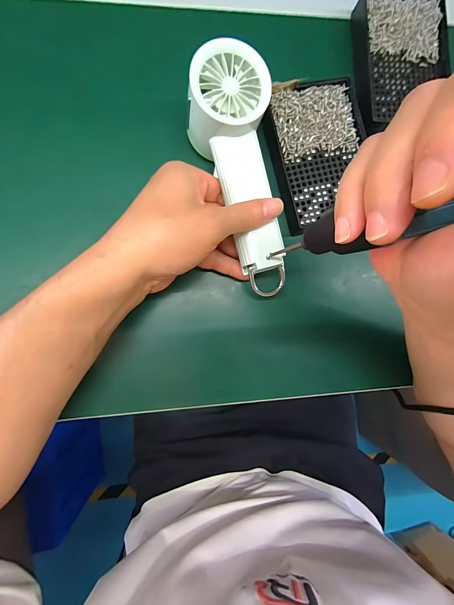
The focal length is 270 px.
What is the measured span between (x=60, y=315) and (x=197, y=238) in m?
0.10

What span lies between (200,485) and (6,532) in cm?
56.1

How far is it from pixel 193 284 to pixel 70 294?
0.363ft

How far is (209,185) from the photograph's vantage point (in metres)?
0.22

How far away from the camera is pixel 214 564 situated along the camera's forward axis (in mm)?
242

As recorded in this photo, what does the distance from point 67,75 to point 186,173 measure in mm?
204

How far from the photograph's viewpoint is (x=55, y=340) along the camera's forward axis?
0.17 m

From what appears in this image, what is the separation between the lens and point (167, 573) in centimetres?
22.5

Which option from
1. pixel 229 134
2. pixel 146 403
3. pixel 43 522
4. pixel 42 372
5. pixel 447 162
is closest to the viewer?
pixel 447 162

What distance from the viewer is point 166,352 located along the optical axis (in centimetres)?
25.7

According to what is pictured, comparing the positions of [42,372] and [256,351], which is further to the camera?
[256,351]

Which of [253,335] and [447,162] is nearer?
[447,162]

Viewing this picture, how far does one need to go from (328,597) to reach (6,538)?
0.74 m

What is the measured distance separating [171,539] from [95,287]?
0.838 feet

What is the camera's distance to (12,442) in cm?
17.7

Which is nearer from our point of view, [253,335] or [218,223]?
[218,223]

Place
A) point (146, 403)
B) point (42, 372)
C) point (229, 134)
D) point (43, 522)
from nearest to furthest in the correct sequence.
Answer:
point (42, 372) → point (229, 134) → point (146, 403) → point (43, 522)

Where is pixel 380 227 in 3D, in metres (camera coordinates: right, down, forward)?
(0.061, -0.030, 0.105)

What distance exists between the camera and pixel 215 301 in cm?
26.3

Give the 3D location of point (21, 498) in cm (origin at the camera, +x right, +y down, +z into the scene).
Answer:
(-48.0, 45.8, 62.4)

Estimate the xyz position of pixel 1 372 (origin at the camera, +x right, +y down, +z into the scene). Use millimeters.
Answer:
(-142, 44, 169)

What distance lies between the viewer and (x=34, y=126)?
27.9 cm

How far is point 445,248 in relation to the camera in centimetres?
10.1
